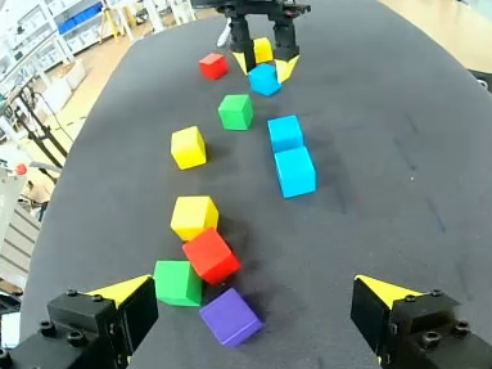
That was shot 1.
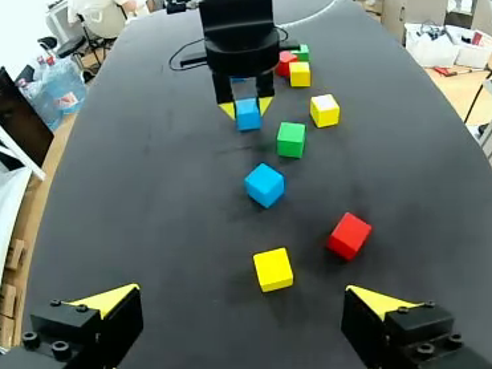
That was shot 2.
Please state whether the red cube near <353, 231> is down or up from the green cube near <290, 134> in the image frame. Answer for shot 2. down
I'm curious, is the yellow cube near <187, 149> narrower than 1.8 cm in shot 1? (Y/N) N
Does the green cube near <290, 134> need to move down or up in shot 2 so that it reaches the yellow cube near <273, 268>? down
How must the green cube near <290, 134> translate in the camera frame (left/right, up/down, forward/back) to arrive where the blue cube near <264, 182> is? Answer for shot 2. left by 3.5 cm, down by 5.8 cm, back by 3.1 cm
